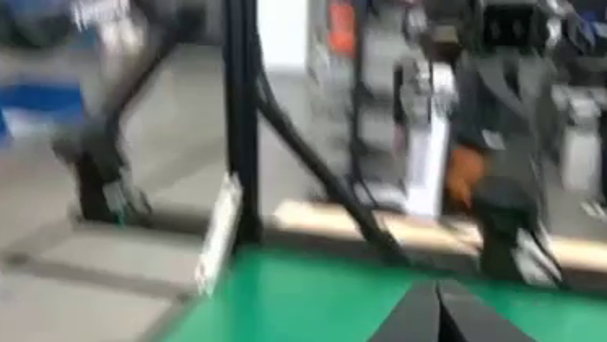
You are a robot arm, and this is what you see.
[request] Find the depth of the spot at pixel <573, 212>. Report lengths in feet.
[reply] 9.5 ft
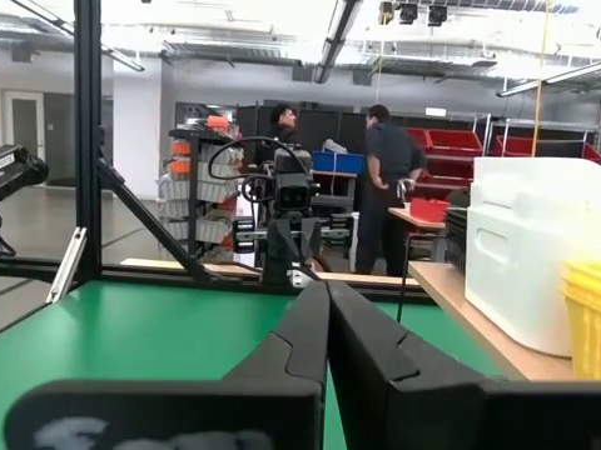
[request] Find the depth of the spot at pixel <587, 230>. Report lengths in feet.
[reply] 0.7 ft
